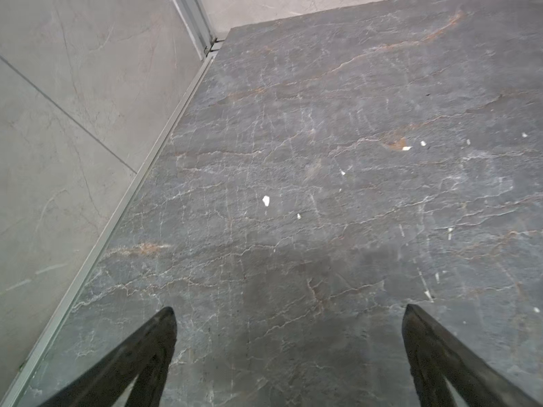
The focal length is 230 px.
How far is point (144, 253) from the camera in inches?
8.39

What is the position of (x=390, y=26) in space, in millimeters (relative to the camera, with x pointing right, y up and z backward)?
(155, 215, -275)

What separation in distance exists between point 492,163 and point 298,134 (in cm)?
16.1

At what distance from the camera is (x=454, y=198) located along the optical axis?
0.510ft

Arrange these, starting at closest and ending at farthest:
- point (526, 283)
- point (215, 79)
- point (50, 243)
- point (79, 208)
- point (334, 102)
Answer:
point (526, 283) → point (334, 102) → point (50, 243) → point (79, 208) → point (215, 79)

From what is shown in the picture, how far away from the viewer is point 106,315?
0.194 meters

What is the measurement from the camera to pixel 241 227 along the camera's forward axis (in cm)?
19.7

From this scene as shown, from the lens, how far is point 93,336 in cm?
18.9

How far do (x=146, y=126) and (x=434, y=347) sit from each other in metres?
0.403

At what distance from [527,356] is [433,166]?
4.66 inches

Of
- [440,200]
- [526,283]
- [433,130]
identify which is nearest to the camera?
[526,283]

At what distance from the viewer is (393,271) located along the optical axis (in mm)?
146

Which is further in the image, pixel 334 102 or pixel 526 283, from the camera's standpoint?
pixel 334 102

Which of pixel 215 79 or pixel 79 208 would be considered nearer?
pixel 79 208

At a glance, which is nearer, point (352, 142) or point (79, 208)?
point (352, 142)

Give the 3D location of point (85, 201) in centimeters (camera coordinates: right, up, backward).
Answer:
(-21.9, 0.2, -29.0)

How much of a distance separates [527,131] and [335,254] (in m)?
0.179

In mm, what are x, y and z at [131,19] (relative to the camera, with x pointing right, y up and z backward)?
(-193, 239, -321)

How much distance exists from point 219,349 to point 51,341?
0.147 m

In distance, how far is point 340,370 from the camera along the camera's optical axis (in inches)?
5.19

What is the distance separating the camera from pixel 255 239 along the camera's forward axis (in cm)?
18.8

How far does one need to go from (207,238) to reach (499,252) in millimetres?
208

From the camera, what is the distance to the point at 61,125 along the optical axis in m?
0.261
